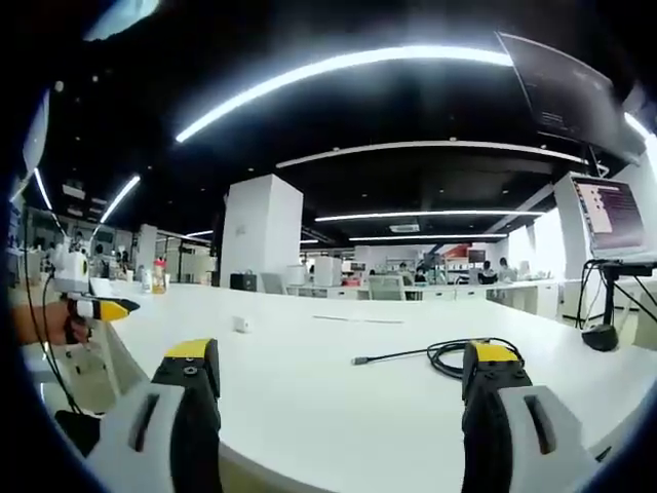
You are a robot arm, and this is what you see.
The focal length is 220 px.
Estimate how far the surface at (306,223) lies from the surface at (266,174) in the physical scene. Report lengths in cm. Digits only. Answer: 220.3
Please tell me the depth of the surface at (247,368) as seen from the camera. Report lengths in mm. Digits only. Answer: 261
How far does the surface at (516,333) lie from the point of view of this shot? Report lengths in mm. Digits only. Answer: 344
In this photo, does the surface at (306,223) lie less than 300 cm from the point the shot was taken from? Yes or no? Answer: no
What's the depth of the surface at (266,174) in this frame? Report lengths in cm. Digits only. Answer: 363.3
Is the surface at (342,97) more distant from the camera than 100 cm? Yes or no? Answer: yes
